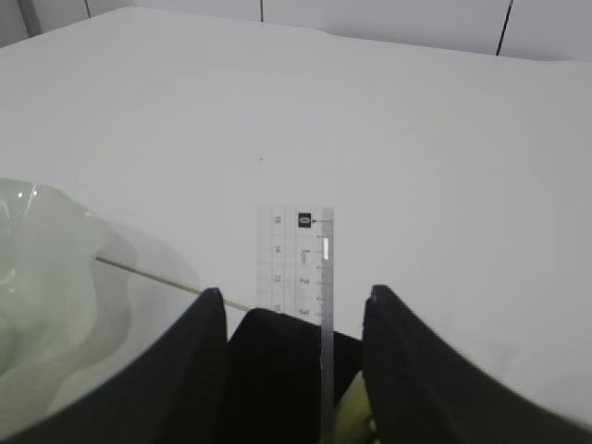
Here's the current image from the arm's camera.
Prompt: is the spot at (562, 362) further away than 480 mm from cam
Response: No

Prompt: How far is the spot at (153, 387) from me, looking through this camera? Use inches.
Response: 2.9 in

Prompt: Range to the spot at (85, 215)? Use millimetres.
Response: 294 mm

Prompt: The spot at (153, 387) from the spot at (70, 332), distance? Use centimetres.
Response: 19.9 cm

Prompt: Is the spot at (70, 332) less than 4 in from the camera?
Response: No

